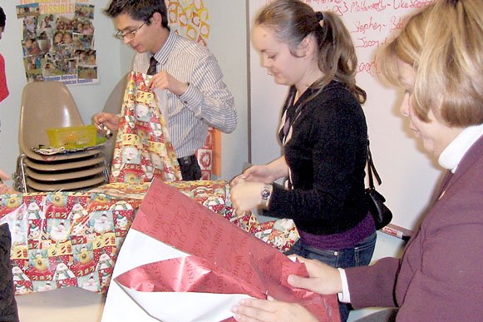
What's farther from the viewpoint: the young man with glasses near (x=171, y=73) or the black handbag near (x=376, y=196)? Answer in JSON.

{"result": "young man with glasses"}

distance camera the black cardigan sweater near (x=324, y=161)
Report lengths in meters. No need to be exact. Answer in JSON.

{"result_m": 2.5}

